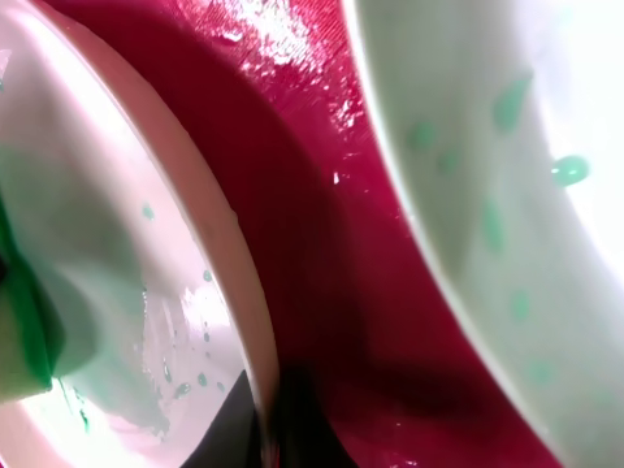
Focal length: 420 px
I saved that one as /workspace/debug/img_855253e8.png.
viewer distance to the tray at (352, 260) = 82 millimeters
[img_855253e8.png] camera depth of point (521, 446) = 76 millimeters
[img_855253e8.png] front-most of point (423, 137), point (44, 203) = point (423, 137)
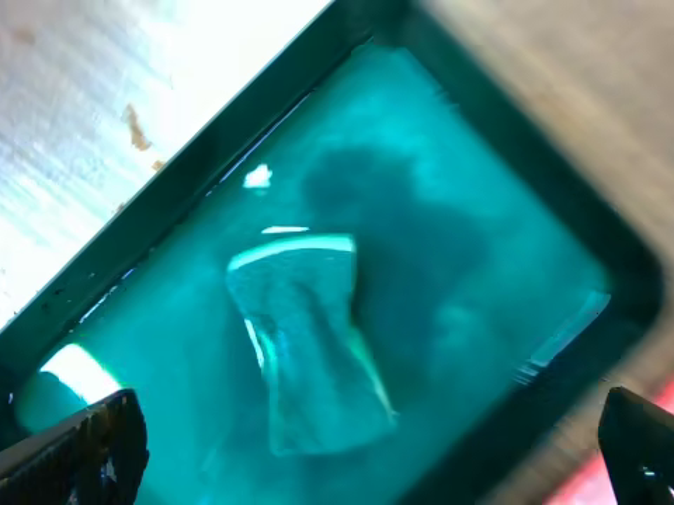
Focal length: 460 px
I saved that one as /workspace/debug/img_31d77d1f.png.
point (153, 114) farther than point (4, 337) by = 35 millimeters
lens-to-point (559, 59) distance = 217 millimeters
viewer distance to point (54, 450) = 73 millimeters
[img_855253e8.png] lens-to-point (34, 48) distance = 96 millimeters
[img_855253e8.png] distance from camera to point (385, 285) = 80 millimeters
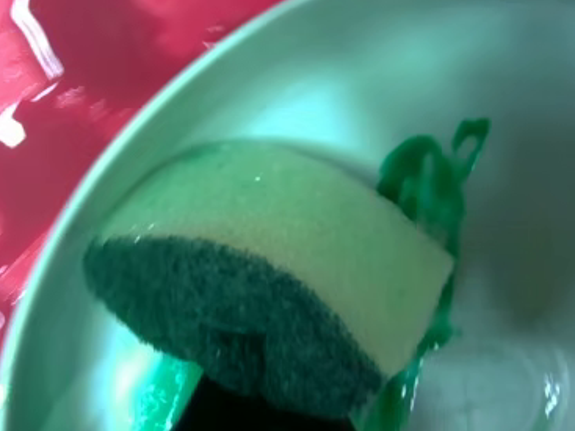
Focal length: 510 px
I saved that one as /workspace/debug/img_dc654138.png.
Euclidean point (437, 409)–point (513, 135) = 60 millimeters
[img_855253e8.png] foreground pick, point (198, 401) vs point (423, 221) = point (423, 221)
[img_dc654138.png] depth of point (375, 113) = 96 millimeters
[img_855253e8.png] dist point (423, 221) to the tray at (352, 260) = 16 millimeters
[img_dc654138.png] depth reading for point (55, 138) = 91 millimeters
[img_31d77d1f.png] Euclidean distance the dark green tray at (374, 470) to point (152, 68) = 224 millimeters
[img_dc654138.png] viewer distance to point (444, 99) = 96 millimeters
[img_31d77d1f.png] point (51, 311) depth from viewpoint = 203 millimeters
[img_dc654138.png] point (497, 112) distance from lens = 98 millimeters
